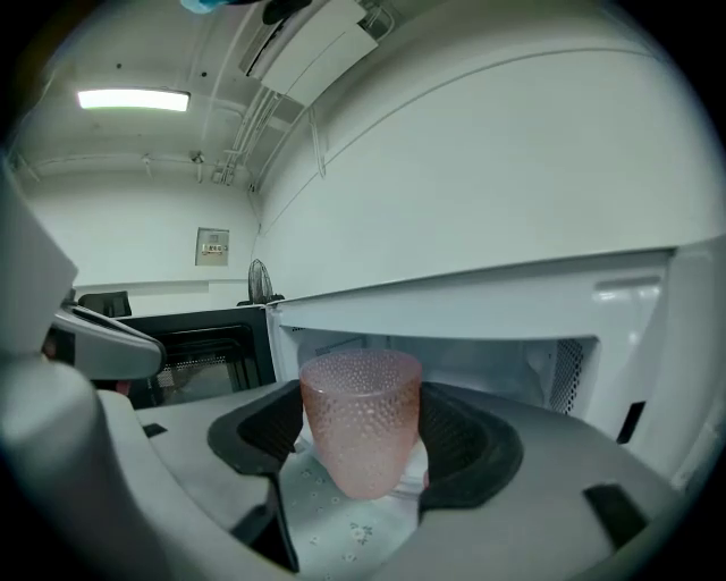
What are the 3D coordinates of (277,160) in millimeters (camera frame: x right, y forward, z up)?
(-1169, 1850, 1854)

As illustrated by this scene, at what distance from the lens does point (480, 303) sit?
2.55 inches

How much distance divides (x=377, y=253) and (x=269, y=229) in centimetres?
181.8

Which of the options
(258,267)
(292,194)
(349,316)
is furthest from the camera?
(292,194)

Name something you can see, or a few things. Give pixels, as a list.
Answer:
- pink dimpled glass cup [361, 418]

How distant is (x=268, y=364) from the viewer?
205 millimetres

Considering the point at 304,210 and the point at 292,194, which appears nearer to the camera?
the point at 304,210

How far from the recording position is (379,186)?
85.8 centimetres

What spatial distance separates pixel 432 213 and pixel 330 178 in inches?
34.98

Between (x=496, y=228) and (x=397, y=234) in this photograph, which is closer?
(x=496, y=228)

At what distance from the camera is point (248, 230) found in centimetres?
223.2

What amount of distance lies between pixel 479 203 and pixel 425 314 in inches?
28.58

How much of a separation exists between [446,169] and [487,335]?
2.795 ft

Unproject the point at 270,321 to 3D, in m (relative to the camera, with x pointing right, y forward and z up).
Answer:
(-0.122, 0.211, -0.035)

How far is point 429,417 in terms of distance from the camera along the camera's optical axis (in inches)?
2.80

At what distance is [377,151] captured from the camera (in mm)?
847

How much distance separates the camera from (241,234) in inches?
84.76

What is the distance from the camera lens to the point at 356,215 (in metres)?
0.98
